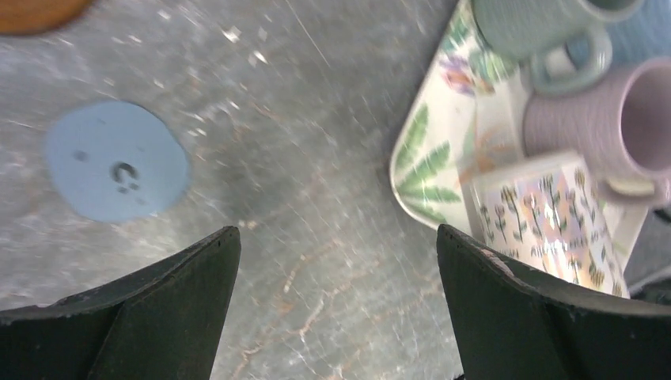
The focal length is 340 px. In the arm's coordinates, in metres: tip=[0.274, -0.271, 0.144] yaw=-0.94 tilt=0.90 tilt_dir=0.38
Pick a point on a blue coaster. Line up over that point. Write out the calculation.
Blue coaster: at (117, 161)
Going straight down, the gripper lands at: (289, 211)
Gap right in the picture ≈ -0.119 m
Gap up in the picture ≈ 0.039 m
Picture right, in the arm's axes = (cos(yaw), sin(yaw)) = (cos(-0.94), sin(-0.94)) = (0.590, -0.808)
Picture up, in the arm's axes = (-sin(yaw), cos(yaw)) = (0.808, 0.590)
Move = gap right × picture right + gap up × picture up = -0.119 × (0.590, -0.808) + 0.039 × (0.808, 0.590) = (-0.039, 0.119) m
Goal = tip + move = (0.274, -0.271) + (-0.039, 0.119) = (0.235, -0.152) m
Distance to move = √((-0.039)² + 0.119²) = 0.125 m
Already lined up (within 0.02 m)? 0.125 ≥ 0.02, so no
